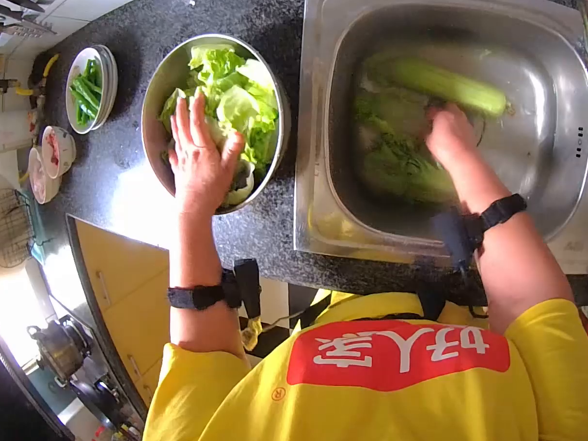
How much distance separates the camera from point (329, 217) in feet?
1.329

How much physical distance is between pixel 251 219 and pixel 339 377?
0.294m

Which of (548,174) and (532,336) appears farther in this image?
(548,174)

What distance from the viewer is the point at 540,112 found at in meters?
0.350

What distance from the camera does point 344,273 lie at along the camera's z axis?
16.98 inches

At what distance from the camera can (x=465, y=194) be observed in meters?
0.317

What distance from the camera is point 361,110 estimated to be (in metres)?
0.448

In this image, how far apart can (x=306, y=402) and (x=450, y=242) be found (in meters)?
0.228

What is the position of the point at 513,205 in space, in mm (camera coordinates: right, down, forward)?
(241, -11, 265)

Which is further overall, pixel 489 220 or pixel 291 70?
pixel 291 70

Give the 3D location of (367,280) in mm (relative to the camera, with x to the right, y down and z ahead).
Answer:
(105, 89, 423)

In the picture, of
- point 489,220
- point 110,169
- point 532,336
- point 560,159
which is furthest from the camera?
point 110,169

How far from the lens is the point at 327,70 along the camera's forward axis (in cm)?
34.7

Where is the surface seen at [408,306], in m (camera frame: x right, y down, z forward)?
(0.132, 0.105, 0.328)

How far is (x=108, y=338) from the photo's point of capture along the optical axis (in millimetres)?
893

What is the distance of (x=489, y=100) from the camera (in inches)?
14.64

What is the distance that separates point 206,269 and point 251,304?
72 millimetres

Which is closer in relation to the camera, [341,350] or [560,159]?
[341,350]

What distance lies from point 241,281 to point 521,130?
491mm

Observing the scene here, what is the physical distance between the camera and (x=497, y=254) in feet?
0.858

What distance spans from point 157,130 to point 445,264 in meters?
0.459

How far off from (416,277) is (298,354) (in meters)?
0.233

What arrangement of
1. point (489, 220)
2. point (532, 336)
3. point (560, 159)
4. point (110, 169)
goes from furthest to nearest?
point (110, 169) → point (560, 159) → point (489, 220) → point (532, 336)
